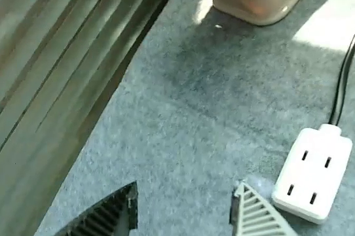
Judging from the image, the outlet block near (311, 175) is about 5.9 centimetres long.
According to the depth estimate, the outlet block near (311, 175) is 16.9 centimetres from the camera.
